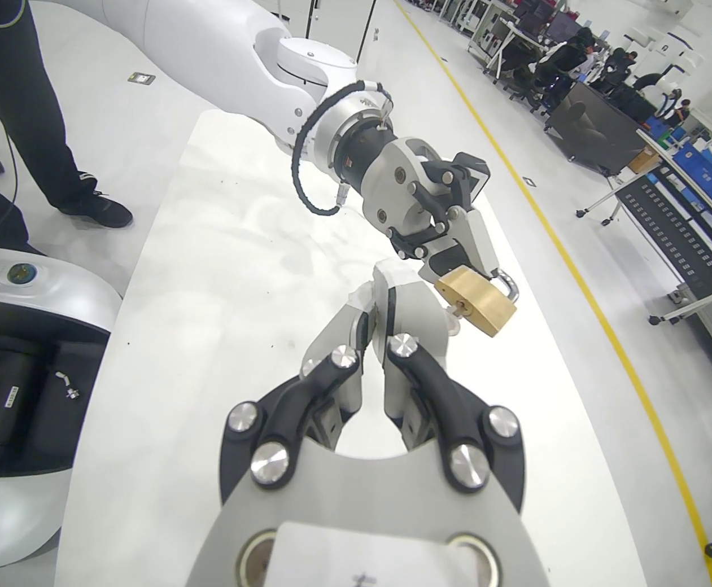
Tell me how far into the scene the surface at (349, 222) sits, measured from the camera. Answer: 43 centimetres
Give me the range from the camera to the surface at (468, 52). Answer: 444 centimetres
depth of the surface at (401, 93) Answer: 249 centimetres
